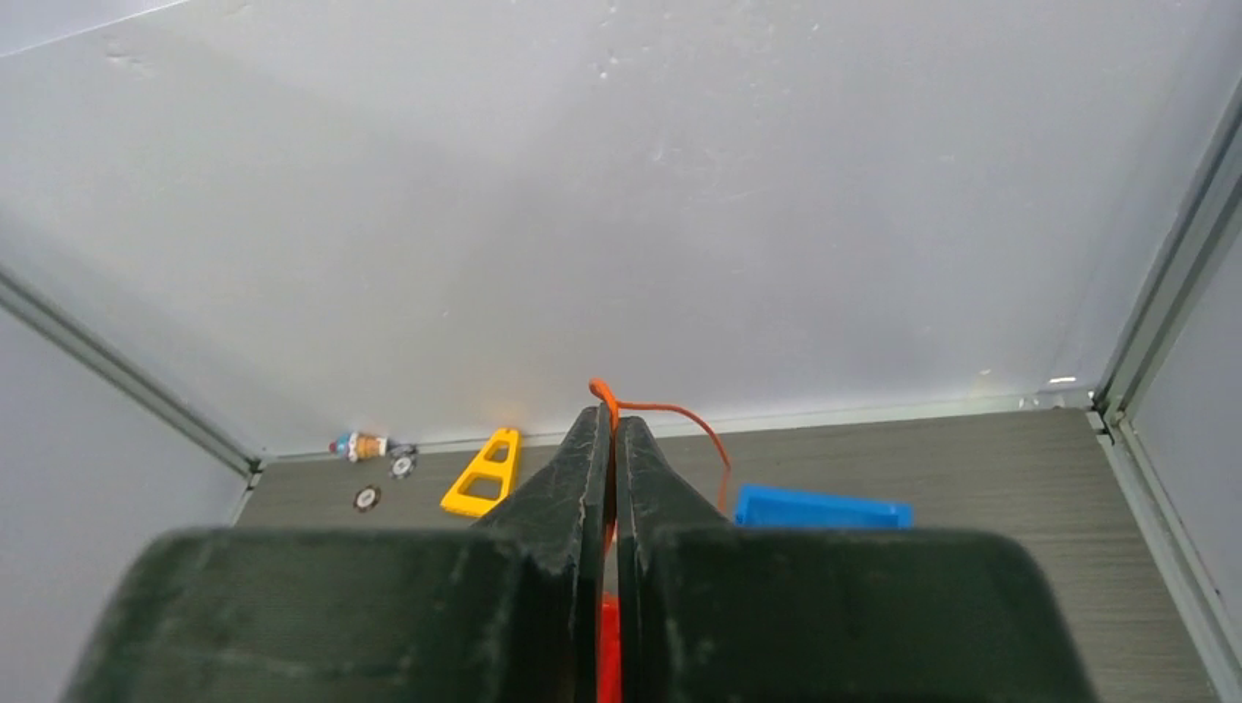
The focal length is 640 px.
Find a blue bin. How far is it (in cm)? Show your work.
Position in the image: (769, 506)
Opposite edges: (737, 505), (911, 508)
Size in pixels = sqrt((911 - 737)^2 + (508 - 505)^2) = 174 px
Physical size: about 15.3 cm
Distance from the camera = focal length * physical size / size in pixels = 640 * 15.3 / 174 = 56.3 cm
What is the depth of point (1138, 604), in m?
0.554
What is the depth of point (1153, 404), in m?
0.627
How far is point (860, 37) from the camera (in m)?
0.451
